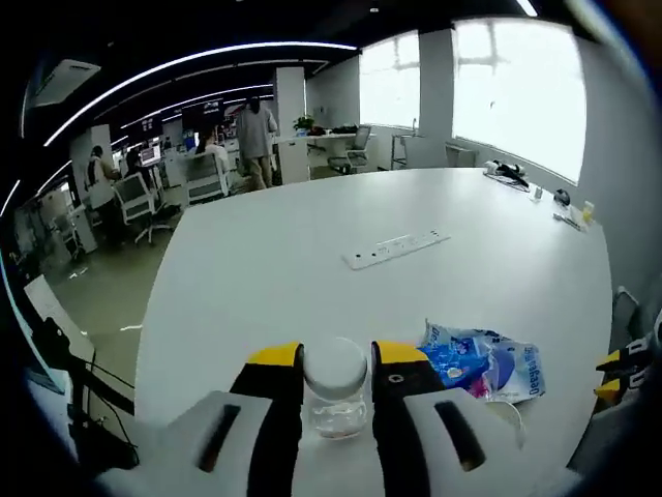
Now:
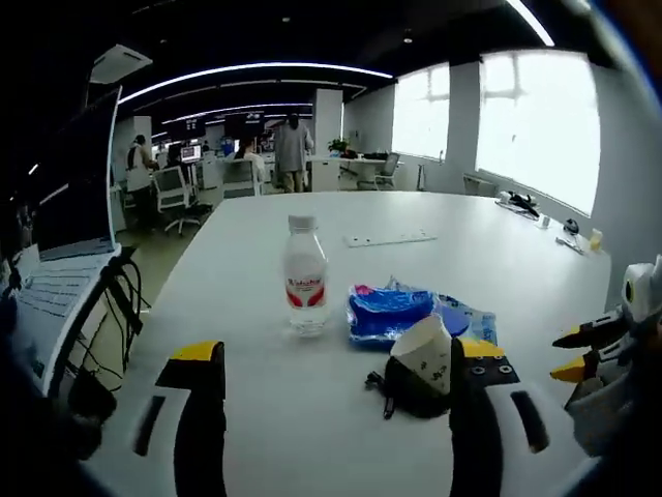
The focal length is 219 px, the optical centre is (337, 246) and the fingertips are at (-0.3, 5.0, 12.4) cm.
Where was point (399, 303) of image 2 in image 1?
[446, 370]
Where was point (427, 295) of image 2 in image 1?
[474, 346]
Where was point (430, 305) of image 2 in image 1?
[485, 369]
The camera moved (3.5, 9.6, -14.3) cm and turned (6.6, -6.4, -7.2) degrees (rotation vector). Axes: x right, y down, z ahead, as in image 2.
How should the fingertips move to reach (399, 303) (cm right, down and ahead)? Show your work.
In image 1: (446, 370)
Lens distortion: too large to triangulate
Estimated depth ≈ 31.3 cm
Right of the camera ≈ 9.4 cm
Down from the camera ≈ 8.7 cm
From the fingertips = (right, down, depth) − fingertips = (9.4, 8.7, 31.3) − (-0.3, 5.0, 12.4) = (9.7, 3.7, 18.9) cm
Between the fingers? no
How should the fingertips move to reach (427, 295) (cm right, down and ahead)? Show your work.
In image 1: (474, 346)
Lens distortion: too large to triangulate
Estimated depth ≈ 29.9 cm
Right of the camera ≈ 13.3 cm
Down from the camera ≈ 7.3 cm
From the fingertips = (right, down, depth) − fingertips = (13.3, 7.3, 29.9) − (-0.3, 5.0, 12.4) = (13.6, 2.3, 17.5) cm
Between the fingers? no
